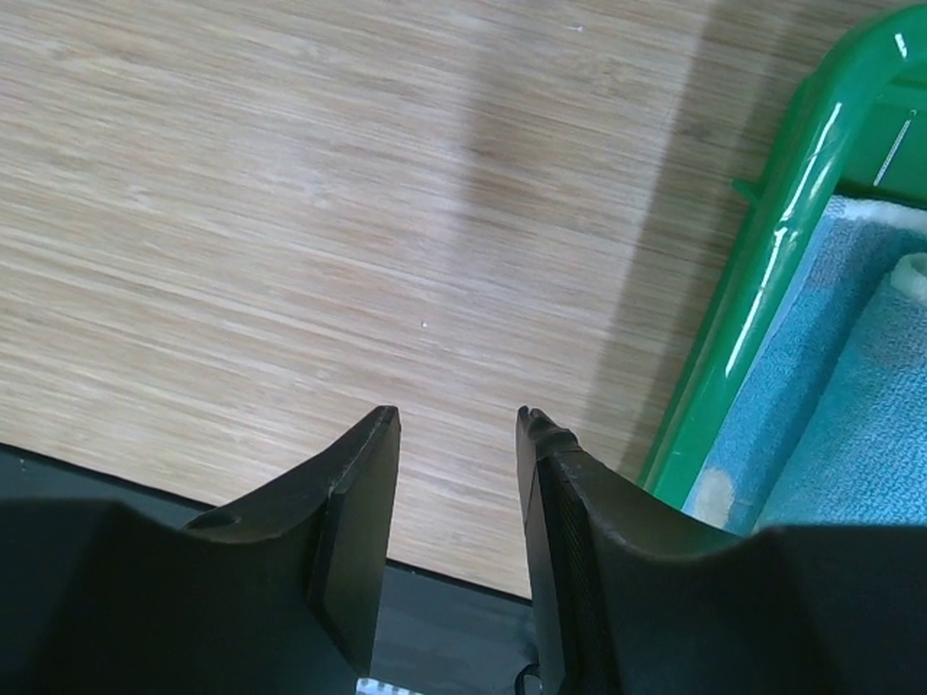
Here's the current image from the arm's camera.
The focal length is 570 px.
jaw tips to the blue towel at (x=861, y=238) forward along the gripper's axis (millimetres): 57
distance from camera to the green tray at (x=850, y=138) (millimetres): 126
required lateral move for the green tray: right
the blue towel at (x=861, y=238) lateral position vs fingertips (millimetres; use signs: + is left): -126
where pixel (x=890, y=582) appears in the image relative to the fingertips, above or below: below
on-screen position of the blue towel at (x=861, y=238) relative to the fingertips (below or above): above
